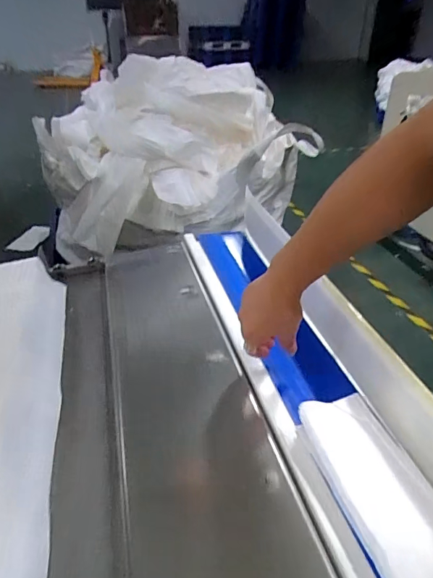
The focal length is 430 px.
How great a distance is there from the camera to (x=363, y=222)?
444mm

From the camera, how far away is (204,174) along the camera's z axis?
1.29 meters

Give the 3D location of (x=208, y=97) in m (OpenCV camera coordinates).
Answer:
(-0.024, -0.556, 1.235)

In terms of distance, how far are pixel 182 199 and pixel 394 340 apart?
3.304 ft

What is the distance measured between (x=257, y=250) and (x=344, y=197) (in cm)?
40.1

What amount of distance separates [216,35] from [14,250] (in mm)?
1730

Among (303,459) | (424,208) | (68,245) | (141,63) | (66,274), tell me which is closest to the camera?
(424,208)

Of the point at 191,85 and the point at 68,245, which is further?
the point at 68,245

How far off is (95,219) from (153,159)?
0.25 meters

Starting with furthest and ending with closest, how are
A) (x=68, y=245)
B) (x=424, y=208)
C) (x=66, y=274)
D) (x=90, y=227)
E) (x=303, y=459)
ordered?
(x=68, y=245) > (x=90, y=227) > (x=66, y=274) > (x=303, y=459) > (x=424, y=208)

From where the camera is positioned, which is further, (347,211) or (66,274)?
(66,274)

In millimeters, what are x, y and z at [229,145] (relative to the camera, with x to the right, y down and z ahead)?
(43, -457, 1353)

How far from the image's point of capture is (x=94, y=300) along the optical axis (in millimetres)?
737

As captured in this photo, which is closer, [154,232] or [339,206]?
[339,206]

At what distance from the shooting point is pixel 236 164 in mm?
1327

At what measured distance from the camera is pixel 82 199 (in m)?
1.35

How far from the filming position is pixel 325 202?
1.468ft

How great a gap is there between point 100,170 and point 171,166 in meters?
0.21

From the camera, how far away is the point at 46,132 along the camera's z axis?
127.2 centimetres

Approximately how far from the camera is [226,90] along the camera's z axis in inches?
49.07

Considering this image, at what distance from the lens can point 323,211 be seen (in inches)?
17.92

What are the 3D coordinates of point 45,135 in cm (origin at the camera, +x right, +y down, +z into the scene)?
(-51.1, -46.2, 127.6)

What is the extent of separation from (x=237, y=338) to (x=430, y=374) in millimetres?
1162
